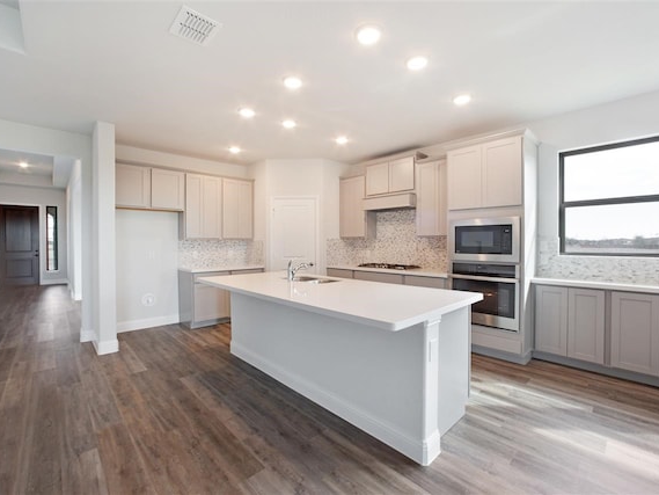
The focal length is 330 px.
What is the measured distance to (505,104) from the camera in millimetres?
3243

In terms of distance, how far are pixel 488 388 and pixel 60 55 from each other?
419cm

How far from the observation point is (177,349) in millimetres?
3754

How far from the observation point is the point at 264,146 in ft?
15.0

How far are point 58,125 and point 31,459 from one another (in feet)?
11.3

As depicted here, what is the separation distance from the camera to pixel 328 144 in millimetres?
4450

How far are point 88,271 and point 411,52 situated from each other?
14.2 ft

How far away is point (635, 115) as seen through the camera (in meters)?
3.13

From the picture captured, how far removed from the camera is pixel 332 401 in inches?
94.3

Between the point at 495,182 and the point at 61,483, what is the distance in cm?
411

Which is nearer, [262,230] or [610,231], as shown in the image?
[610,231]

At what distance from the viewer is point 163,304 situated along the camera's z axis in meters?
4.87

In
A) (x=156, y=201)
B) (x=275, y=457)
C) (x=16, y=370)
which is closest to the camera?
(x=275, y=457)

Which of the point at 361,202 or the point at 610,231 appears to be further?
the point at 361,202

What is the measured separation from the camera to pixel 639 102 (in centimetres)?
311

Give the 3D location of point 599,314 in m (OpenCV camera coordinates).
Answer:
(2.47, 0.62, 3.07)

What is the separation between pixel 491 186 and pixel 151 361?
404cm

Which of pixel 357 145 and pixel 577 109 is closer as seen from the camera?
pixel 577 109

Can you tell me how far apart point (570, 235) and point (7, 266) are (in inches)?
474

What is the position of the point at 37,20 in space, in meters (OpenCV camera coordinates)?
(-1.78, -1.39, 1.94)

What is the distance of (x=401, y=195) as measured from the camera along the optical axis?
451 centimetres

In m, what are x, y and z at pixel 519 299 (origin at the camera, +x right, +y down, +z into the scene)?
(1.91, 0.53, 3.36)

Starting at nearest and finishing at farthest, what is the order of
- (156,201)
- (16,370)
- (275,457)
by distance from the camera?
1. (275,457)
2. (16,370)
3. (156,201)
